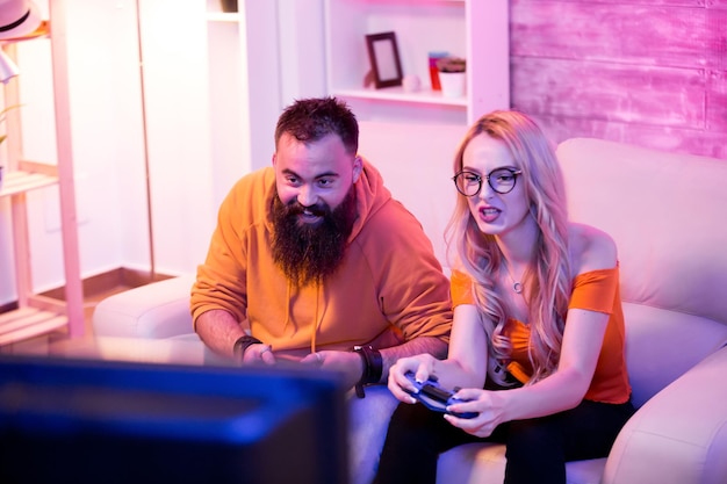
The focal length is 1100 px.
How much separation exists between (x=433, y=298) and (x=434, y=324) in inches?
2.9

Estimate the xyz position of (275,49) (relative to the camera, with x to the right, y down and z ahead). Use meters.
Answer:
(-0.32, -0.71, 4.02)

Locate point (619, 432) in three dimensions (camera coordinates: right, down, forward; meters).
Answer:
(0.48, 0.36, 2.06)

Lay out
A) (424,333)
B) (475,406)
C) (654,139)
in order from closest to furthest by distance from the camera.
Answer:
(475,406)
(424,333)
(654,139)

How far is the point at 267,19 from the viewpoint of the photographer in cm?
396

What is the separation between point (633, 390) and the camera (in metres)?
2.38

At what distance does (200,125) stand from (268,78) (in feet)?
2.03

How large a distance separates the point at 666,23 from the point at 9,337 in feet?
7.75

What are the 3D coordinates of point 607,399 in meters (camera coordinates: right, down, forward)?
(0.49, 0.32, 2.19)

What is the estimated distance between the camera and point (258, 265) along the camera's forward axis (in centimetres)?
254

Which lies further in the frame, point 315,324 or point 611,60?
point 611,60

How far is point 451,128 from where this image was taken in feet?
9.30

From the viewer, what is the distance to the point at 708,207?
2.37 m

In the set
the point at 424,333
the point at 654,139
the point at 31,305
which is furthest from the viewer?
the point at 31,305

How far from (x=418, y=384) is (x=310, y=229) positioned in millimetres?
527

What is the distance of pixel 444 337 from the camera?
7.79ft

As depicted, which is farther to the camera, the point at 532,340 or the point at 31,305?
the point at 31,305

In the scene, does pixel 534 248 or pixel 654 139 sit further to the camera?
pixel 654 139

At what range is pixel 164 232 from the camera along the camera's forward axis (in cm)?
475

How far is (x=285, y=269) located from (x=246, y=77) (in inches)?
60.5

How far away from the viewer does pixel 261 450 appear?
606 millimetres

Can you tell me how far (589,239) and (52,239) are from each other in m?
2.95

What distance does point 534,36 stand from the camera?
357cm
